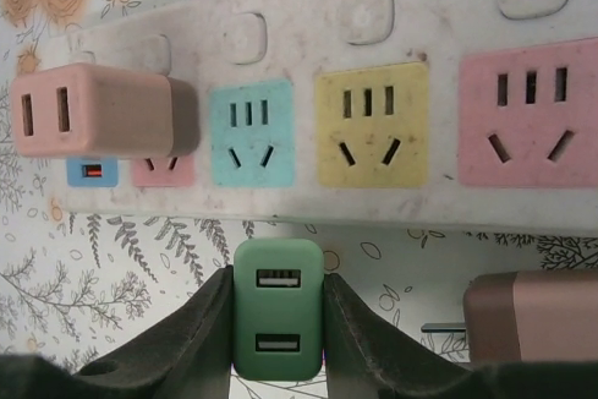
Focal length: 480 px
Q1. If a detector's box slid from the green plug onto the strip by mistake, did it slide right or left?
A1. right

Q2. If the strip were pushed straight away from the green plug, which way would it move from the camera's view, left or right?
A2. right

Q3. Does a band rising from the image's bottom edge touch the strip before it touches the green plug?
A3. no

